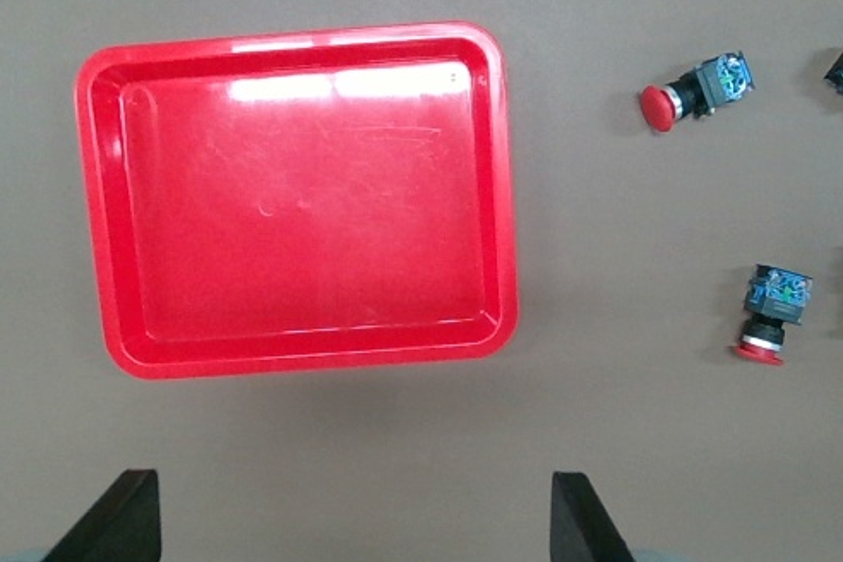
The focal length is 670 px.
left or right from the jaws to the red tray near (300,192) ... left
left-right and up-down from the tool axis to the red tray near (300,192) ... left 0.071 metres, up 0.064 metres
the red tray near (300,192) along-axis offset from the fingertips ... 0.385 metres
